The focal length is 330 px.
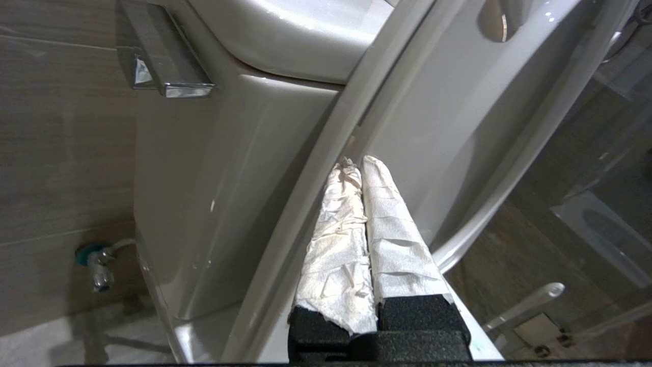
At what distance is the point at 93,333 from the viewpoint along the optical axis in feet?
2.218

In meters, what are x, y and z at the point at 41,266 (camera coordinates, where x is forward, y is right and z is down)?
(0.541, -0.474, 0.125)

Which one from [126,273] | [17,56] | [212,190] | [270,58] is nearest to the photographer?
[270,58]

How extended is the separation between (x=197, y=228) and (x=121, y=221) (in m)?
0.421

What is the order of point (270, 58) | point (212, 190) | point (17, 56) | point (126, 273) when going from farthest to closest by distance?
point (126, 273), point (17, 56), point (212, 190), point (270, 58)

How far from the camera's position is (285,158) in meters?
0.199

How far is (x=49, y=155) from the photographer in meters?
0.399

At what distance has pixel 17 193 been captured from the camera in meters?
0.415

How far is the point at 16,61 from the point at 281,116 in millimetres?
314

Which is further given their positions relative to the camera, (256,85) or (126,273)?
(126,273)

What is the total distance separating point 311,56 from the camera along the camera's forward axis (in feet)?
0.526

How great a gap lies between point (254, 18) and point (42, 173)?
426 millimetres

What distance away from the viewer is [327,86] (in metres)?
0.175

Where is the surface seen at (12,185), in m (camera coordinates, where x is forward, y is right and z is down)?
(0.403, -0.389, -0.008)

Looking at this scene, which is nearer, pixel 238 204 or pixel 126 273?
pixel 238 204

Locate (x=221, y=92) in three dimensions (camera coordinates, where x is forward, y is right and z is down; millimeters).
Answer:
(177, -57, -53)

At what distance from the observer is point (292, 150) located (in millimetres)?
197

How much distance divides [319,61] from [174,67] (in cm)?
7.6

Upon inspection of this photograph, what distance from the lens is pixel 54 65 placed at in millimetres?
329

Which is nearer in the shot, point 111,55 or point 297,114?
point 297,114

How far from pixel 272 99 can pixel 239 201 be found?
72mm

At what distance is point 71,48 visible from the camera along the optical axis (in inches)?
12.87

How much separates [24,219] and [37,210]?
0.023 metres
